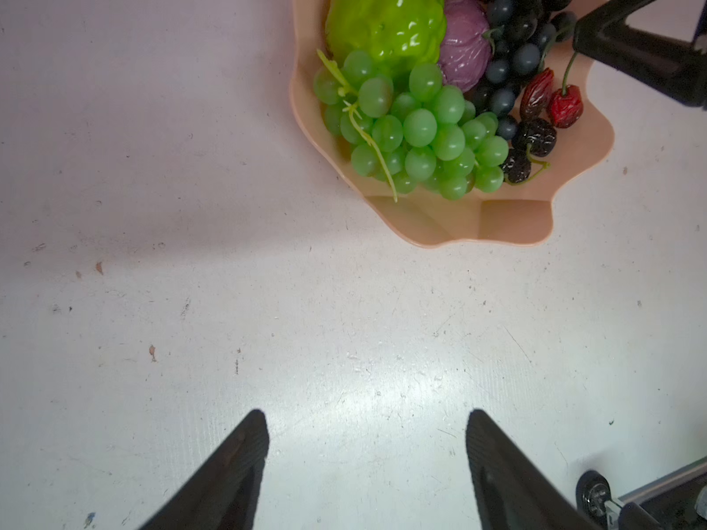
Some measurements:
I'm trying to figure out if pixel (x=424, y=442) or pixel (x=677, y=451) is closer to the camera. Which? Answer: Pixel (x=424, y=442)
Find the depth of pixel (x=506, y=378). Round it. Don't use digits. Answer: Twenty-eight centimetres
What distance is pixel (x=629, y=384) from the camera at? Round it. Don't use digits. Answer: Thirty-one centimetres
How far away does pixel (x=71, y=364) sit from the point where this was shot? Round it. Don't use digits. Answer: Twenty centimetres
Estimate depth: pixel (x=96, y=290). Round it. Don't use digits. Answer: Twenty-one centimetres
From where this photo was taken, how far away is pixel (x=401, y=508)? Round it. Don't use digits. Answer: Twenty-five centimetres
